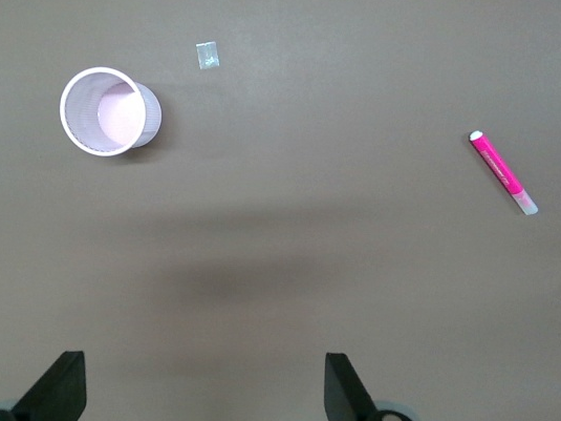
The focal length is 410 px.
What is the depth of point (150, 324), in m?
0.57
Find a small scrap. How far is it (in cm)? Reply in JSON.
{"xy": [207, 55], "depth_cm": 50.0}
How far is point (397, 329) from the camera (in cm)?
56.3
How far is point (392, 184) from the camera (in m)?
0.52
